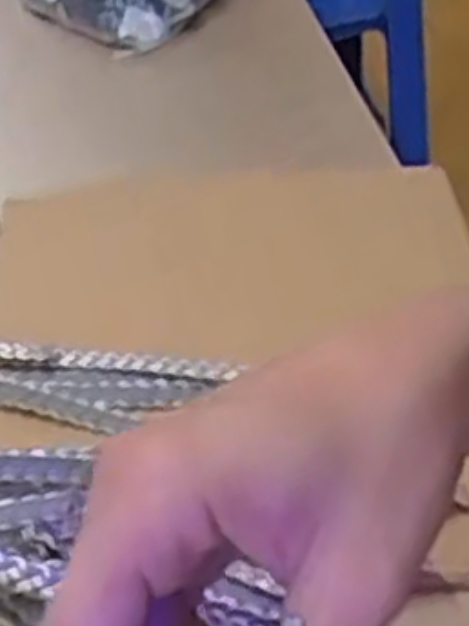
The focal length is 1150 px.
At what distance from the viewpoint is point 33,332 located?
64.8cm

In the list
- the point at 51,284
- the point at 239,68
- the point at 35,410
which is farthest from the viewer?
the point at 239,68

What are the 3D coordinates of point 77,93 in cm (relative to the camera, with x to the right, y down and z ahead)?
(-11.0, -15.3, 79.2)

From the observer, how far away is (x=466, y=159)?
2.10m

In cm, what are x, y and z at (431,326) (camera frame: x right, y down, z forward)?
(4.6, 0.3, 27.3)

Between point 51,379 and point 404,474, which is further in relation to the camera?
point 51,379

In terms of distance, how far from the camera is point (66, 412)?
0.54m

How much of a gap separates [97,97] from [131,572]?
23.84 inches

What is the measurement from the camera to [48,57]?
2.689 ft

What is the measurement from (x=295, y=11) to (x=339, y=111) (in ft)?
0.28

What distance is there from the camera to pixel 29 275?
0.64 m

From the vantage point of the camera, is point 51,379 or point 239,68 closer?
point 51,379

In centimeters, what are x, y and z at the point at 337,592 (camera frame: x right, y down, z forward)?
(2.1, 5.7, 24.0)

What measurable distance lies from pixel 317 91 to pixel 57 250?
0.34m

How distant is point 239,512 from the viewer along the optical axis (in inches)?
9.39

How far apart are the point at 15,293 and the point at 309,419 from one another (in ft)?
1.37

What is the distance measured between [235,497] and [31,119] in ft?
1.94

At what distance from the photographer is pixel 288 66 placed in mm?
886

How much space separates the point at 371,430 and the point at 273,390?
0.02 m

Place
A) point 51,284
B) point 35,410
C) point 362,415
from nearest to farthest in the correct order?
point 362,415 → point 35,410 → point 51,284

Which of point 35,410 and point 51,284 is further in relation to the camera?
point 51,284

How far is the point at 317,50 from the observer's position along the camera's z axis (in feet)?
2.98

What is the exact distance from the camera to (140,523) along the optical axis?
0.23 metres
